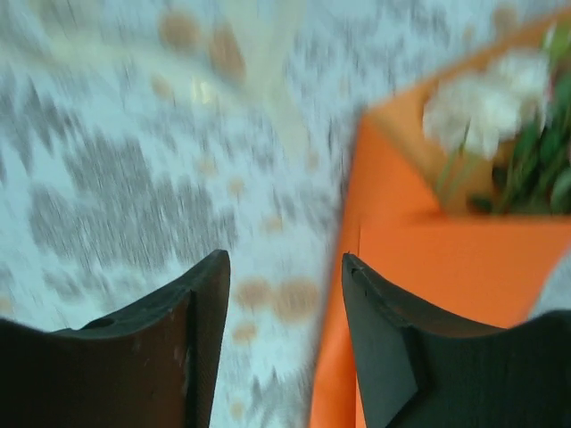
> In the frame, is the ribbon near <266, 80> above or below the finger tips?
above
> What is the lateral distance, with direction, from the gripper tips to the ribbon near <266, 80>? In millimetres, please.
16 mm left
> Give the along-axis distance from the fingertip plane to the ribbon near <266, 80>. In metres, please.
0.178 m
